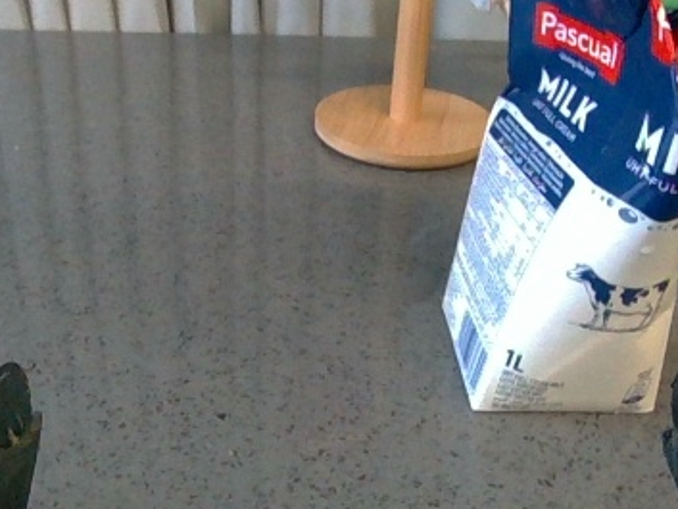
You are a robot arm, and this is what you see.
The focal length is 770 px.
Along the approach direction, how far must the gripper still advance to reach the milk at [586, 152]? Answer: 0.152 metres
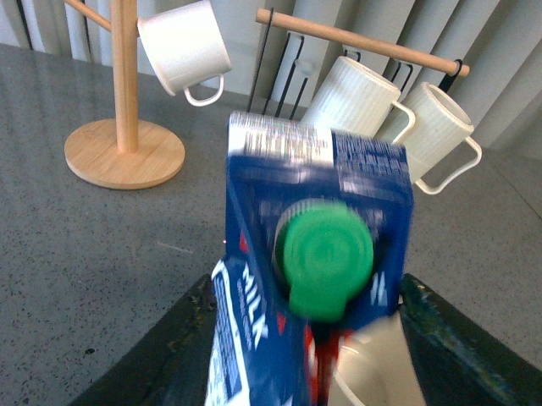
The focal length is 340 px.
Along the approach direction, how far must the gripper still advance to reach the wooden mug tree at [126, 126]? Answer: 0.282 metres
